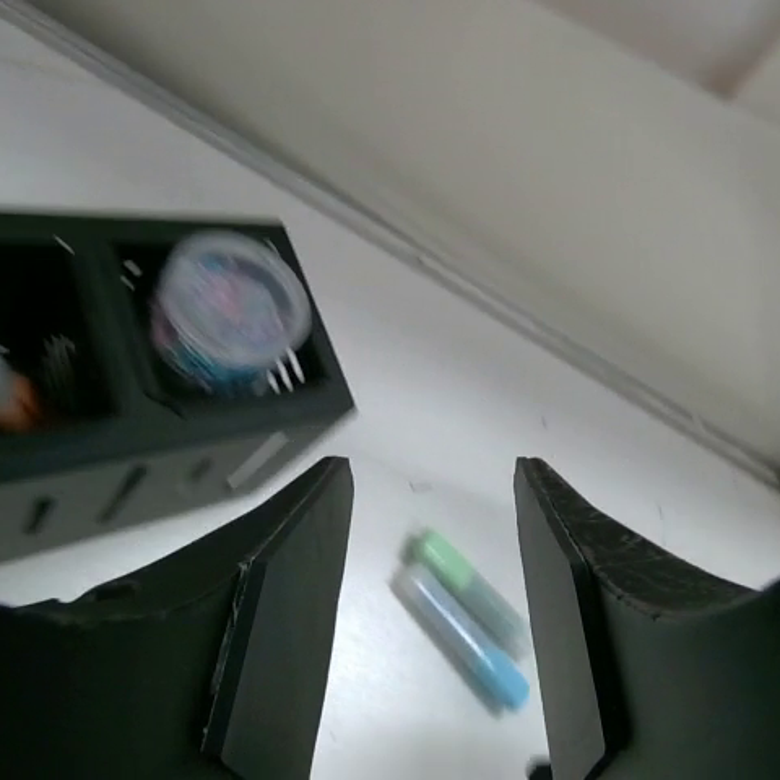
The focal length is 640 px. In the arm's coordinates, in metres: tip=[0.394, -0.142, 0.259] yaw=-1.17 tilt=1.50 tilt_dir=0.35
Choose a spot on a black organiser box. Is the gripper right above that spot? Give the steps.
Black organiser box: at (135, 447)
Going straight down, the gripper lands at: (144, 657)
Error right in the image ≈ -0.047 m
Error up in the image ≈ 0.045 m
Image right, in the arm's axes = (cos(yaw), sin(yaw)) = (cos(-1.17), sin(-1.17)) = (0.390, -0.921)
Image up, in the arm's axes = (-sin(yaw), cos(yaw)) = (0.921, 0.390)
Move = error right × image right + error up × image up = -0.047 × (0.390, -0.921) + 0.045 × (0.921, 0.390) = (0.023, 0.061) m
Target = tip + move = (0.394, -0.142) + (0.023, 0.061) = (0.417, -0.081) m
Distance to move = √(0.023² + 0.061²) = 0.065 m
Lined up (within 0.02 m)? 0.065 ≥ 0.02, so no
